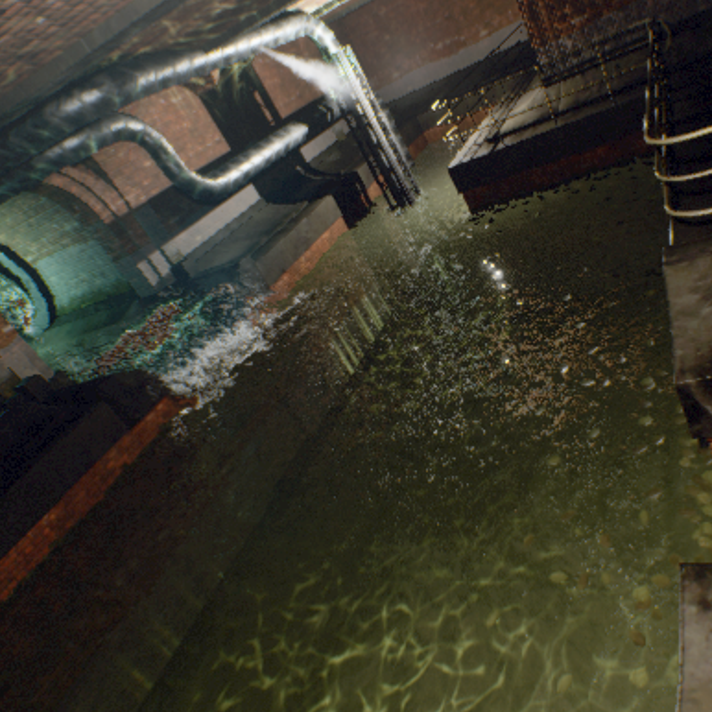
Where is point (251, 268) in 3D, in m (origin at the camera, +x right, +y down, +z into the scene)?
(-2.40, -2.15, 14.62)

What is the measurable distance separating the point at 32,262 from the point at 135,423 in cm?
875

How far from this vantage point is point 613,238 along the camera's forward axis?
42.5 feet

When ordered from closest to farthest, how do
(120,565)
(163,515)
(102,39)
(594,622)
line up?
(102,39) → (594,622) → (120,565) → (163,515)

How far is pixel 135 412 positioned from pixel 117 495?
1.48 m

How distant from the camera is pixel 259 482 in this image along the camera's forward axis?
13.9m

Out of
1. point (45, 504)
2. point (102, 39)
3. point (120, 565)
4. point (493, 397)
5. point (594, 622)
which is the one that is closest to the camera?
point (102, 39)

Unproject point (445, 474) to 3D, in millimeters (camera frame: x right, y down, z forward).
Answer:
(2089, 2645, 13301)

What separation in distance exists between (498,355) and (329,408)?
4.74m

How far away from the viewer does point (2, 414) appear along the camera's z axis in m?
12.1

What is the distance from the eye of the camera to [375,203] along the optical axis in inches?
767

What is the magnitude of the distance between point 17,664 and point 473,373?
1053cm

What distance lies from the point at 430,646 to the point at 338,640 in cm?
183

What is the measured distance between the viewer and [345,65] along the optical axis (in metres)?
15.3

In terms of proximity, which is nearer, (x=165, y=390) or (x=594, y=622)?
(x=594, y=622)

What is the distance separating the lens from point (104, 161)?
559 inches

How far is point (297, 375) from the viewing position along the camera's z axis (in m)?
15.4

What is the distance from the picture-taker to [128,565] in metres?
11.3

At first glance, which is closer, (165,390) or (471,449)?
(165,390)

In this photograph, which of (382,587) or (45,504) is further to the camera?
(382,587)

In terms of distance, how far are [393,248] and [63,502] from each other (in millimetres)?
12898

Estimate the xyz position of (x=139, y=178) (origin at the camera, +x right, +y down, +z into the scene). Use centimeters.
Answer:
(-529, -450, 1543)

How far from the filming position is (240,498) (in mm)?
13386
